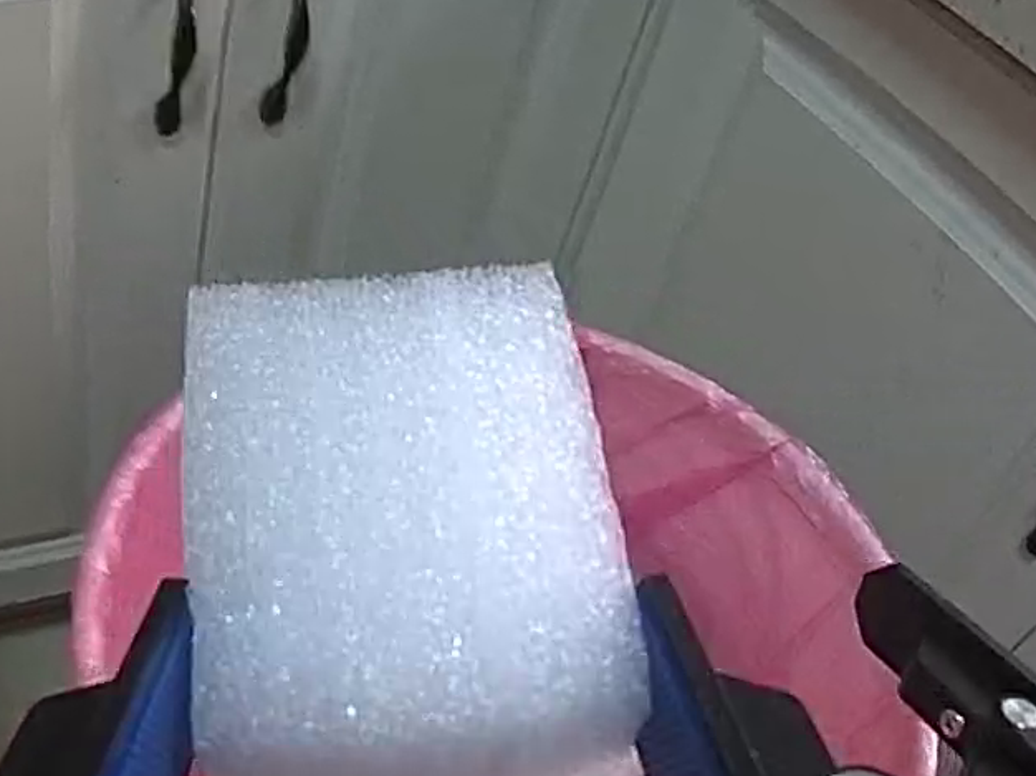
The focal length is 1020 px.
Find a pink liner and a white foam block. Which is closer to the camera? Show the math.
Pink liner: pixel (772, 558), depth ~ 32.5 cm
White foam block: pixel (391, 492), depth ~ 11.3 cm
Depths: 11.3 < 32.5
Answer: white foam block
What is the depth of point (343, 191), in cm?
66.8
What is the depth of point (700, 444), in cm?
33.5
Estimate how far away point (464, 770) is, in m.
0.108
